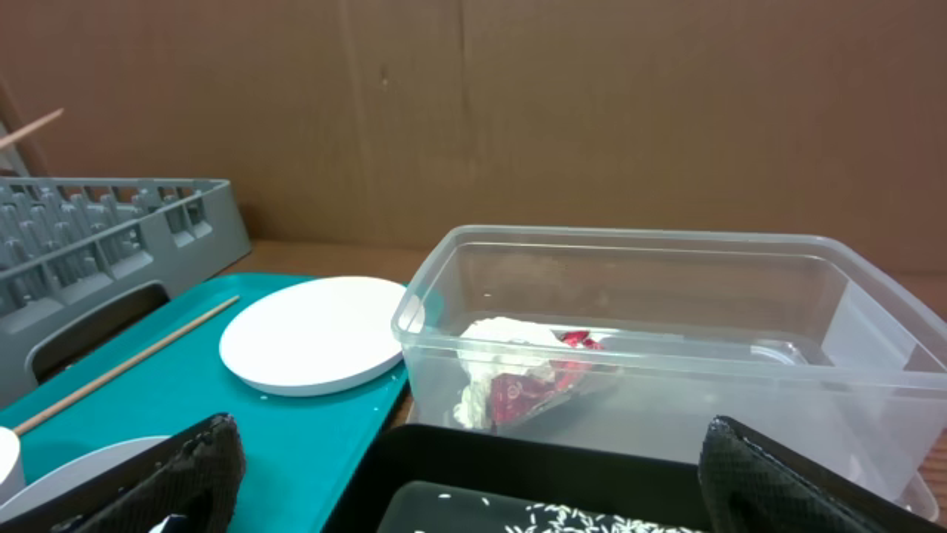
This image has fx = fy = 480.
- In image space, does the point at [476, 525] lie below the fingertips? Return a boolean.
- True.
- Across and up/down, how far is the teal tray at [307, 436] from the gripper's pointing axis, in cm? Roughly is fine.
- In the gripper's own frame, pointing the fingers straight at the teal tray at [307, 436] calls for a shift of 12 cm to the left and 19 cm down.
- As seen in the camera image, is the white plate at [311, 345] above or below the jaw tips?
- In the camera image, the white plate at [311, 345] is above the jaw tips.
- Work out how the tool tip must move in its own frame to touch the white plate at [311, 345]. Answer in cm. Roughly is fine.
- The TCP reaches the white plate at [311, 345] after a tool-frame translation of 15 cm to the left, 18 cm down and 30 cm forward.
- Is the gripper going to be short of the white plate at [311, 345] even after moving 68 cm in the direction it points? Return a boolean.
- False
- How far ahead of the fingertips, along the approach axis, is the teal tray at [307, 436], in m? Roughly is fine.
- The teal tray at [307, 436] is 0.20 m ahead.
